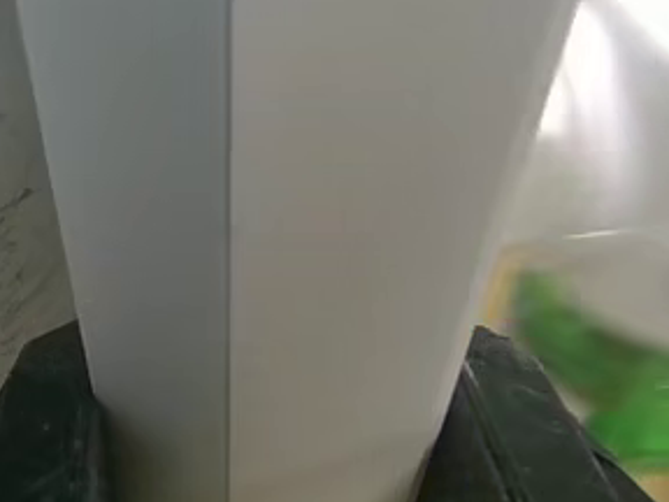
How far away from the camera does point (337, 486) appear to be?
0.08 metres

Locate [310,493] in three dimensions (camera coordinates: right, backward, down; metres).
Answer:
(-0.002, -0.076, 0.020)

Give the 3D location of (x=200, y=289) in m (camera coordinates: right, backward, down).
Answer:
(-0.009, -0.061, 0.003)

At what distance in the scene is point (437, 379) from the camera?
0.229 ft

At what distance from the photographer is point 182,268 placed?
2.35 inches

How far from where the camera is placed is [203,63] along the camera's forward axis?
0.05 metres

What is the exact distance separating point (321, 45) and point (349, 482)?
39 mm

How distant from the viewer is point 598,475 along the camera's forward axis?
0.226ft

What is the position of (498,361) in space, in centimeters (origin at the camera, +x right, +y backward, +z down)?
(1.3, -7.9, 0.9)

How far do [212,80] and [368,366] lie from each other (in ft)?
0.08

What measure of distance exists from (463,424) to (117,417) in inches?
1.07

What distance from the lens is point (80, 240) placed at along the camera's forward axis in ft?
0.20

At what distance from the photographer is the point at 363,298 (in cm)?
6.3

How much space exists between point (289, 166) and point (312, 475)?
3.0 cm

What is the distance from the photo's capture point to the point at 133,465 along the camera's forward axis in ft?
0.24

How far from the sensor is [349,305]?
0.206 ft

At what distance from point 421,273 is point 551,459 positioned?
0.059 feet
